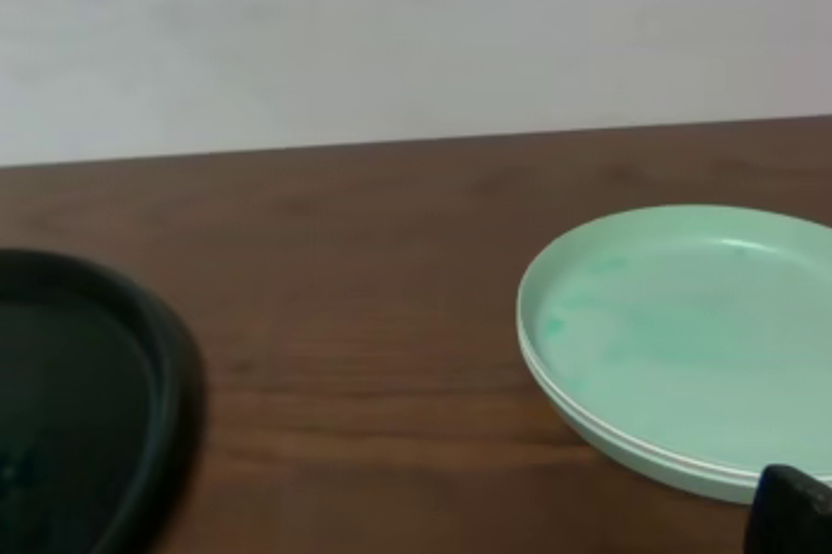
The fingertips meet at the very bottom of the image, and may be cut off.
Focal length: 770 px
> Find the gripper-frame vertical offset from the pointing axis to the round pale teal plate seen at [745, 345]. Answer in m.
Down by 0.116 metres.
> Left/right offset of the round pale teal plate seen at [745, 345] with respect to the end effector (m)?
Right by 0.179 metres.
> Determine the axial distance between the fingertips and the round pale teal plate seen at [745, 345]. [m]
0.235 metres.
